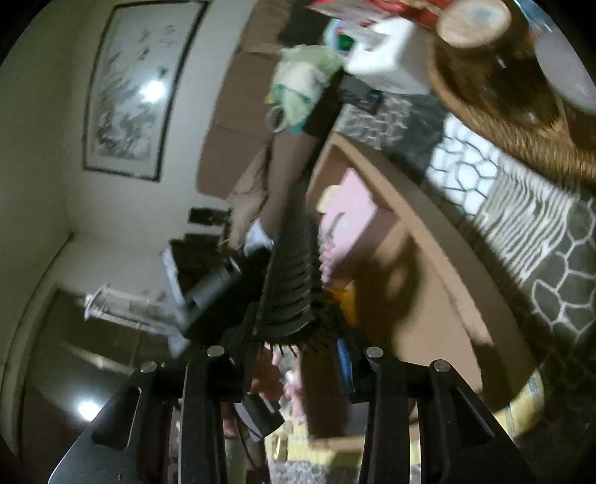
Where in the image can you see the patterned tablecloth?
[551,282]

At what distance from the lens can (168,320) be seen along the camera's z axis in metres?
1.809

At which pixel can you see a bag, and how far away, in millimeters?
[301,86], 797 millimeters

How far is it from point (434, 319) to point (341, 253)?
16.5 cm

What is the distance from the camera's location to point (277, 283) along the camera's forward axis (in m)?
0.117

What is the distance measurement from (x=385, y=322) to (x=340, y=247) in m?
0.126

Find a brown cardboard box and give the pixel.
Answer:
(440, 275)

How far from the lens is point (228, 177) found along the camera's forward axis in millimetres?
1669

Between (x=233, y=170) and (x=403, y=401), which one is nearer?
(x=403, y=401)

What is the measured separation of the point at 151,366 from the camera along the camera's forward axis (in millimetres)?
64

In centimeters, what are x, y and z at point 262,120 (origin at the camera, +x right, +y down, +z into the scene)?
(-21.6, -92.7, 147.4)

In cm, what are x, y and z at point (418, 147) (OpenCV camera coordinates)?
(17.2, -13.9, 25.8)

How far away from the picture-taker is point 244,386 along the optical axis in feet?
0.216

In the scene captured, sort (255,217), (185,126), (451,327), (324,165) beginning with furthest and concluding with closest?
(185,126) > (255,217) > (324,165) > (451,327)

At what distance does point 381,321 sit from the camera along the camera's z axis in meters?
0.275

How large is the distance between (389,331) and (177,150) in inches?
85.55

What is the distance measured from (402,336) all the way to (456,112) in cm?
24.1

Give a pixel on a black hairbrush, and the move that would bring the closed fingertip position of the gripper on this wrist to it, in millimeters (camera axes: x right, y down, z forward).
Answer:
(294,282), offset (0, -19, -14)

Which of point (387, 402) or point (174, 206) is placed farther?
point (174, 206)

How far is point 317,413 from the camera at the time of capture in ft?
0.731

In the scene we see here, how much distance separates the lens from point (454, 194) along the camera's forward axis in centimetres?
19.9
